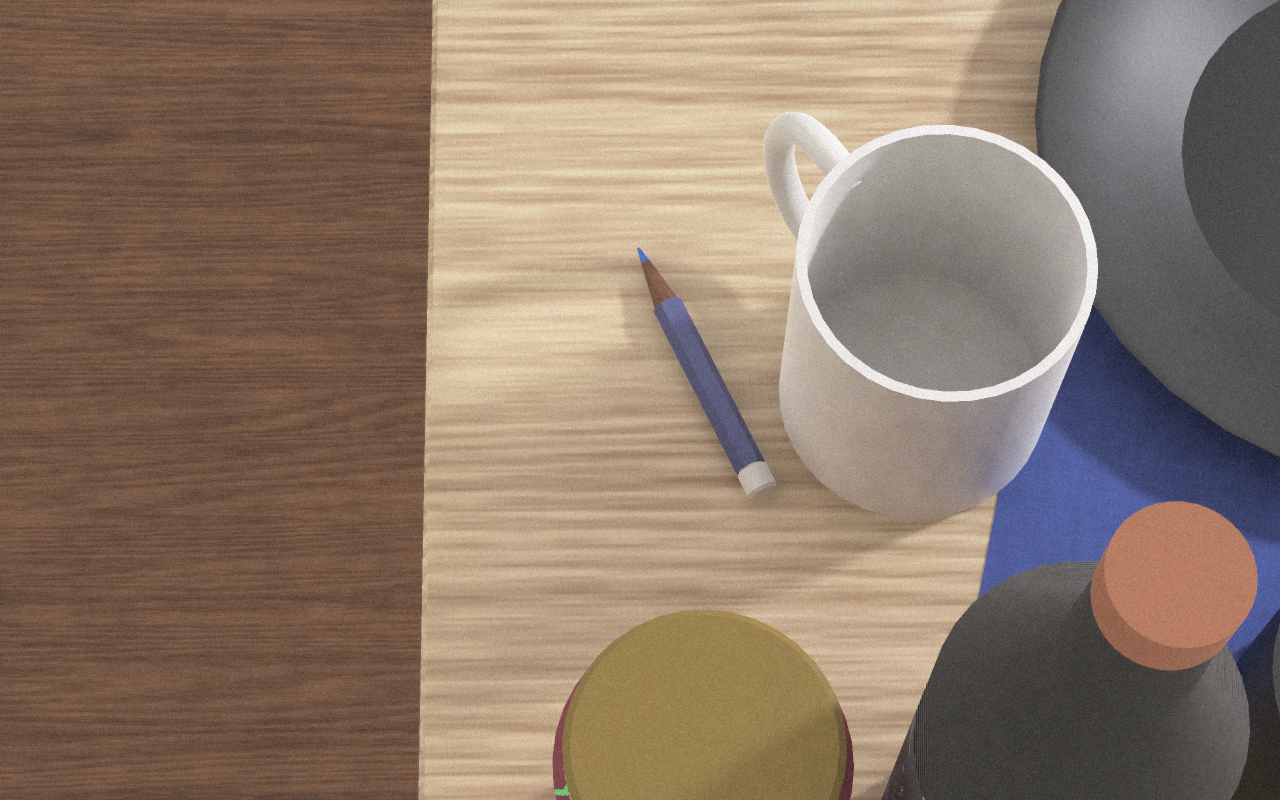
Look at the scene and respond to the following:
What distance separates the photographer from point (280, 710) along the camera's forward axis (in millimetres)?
1779

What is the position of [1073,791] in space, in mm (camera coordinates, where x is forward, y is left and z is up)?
(589, -97, -88)

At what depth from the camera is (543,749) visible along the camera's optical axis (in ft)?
2.658

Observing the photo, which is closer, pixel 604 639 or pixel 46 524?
pixel 604 639

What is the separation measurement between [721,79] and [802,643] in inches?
7.81

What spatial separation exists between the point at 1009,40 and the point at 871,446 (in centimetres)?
18.5

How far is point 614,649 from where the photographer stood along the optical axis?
66.6cm

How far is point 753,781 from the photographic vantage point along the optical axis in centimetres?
65.4

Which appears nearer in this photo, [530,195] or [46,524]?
[530,195]

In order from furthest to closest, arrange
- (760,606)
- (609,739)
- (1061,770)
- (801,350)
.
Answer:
(760,606), (801,350), (609,739), (1061,770)

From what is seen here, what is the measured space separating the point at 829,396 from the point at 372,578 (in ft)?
3.521

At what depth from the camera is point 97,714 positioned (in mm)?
1779

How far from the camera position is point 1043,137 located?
0.857 m

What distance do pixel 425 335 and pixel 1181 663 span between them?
4.533 ft

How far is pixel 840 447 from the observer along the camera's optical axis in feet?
2.626

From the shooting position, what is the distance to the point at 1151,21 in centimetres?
88.4

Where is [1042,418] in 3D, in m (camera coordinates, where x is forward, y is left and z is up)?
(0.799, -0.122, -0.006)

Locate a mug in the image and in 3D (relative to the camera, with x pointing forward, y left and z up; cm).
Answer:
[925,308], at (85.6, -9.3, 3.0)
